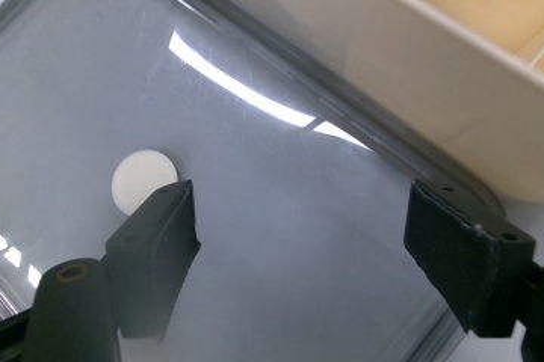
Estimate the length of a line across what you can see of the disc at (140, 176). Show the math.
Actual size ≈ 3.4 cm
Edge pixels: (113, 196), (167, 157)
Size in the image = √((167 − 113)² + (196 − 157)²) = 67 px
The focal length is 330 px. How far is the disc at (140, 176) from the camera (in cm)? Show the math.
Distance = focal length × actual size / size in the image = 330 × 3.4 / 67 = 16.7 cm
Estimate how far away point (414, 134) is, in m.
0.158
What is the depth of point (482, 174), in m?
0.148
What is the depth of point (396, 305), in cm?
14.6
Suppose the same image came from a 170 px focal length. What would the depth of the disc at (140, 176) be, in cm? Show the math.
Distance = focal length × actual size / size in the image = 170 × 3.4 / 67 = 8.6 cm
